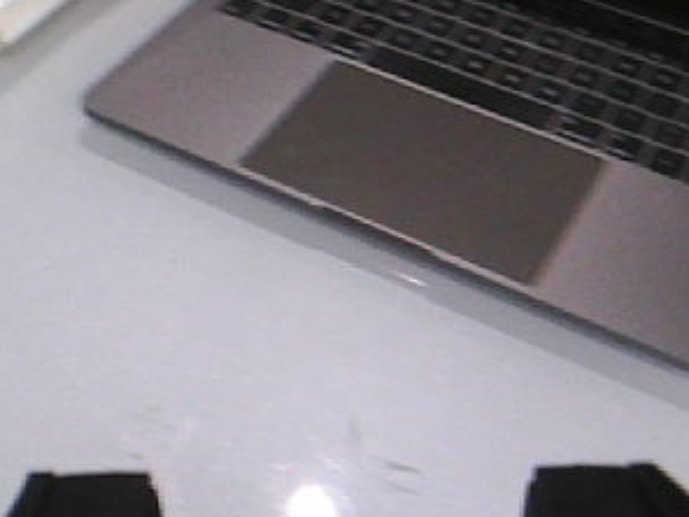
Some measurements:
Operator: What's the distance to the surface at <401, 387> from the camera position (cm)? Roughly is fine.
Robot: 42 centimetres
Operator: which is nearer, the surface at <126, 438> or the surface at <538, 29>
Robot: the surface at <126, 438>
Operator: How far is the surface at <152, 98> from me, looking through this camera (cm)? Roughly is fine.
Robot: 51 centimetres
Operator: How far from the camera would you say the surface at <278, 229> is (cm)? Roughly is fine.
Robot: 47 centimetres
